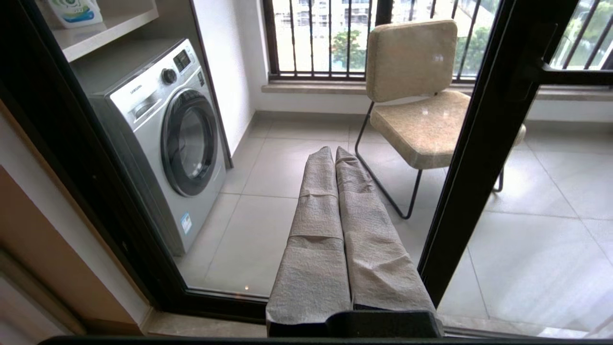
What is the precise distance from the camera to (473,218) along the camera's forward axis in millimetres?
671

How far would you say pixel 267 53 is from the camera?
81.09 inches

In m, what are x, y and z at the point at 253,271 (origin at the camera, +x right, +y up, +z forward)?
(-0.245, -0.391, 1.380)

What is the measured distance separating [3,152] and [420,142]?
4.445 ft

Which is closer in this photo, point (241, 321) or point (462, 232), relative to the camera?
point (462, 232)

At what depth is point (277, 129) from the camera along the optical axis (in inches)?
84.84

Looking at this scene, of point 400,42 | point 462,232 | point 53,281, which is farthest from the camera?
point 400,42

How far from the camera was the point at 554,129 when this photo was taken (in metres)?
2.000

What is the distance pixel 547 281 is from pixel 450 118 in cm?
82.3

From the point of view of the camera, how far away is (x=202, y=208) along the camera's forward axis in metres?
1.503

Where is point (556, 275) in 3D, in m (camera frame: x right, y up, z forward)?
(1.032, -0.383, 1.298)

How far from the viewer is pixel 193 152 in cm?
137.8

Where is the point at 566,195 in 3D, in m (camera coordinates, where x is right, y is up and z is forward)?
(1.340, -0.061, 1.610)

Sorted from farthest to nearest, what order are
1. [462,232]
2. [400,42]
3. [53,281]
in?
1. [400,42]
2. [53,281]
3. [462,232]

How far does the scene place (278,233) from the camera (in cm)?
152.4

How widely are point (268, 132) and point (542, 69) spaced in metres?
1.805

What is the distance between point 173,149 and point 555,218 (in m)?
1.775

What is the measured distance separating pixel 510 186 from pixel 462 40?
3.044 feet

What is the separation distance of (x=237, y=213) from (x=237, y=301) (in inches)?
21.04

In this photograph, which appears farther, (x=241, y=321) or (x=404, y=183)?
(x=404, y=183)

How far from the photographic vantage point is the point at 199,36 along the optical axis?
1.397m

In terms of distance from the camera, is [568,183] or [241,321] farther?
[568,183]

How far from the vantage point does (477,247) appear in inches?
55.82
